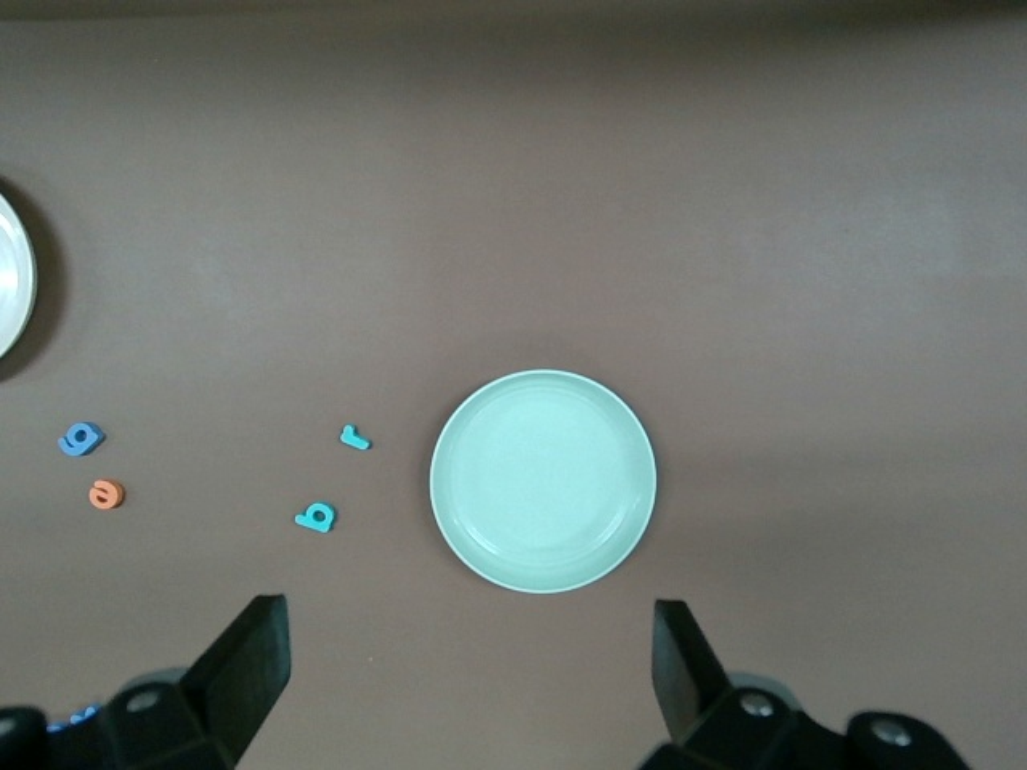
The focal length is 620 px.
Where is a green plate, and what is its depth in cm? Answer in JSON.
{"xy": [543, 482], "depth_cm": 56.5}
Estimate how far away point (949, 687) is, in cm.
58.6
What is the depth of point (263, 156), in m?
0.55
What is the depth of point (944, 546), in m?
0.58
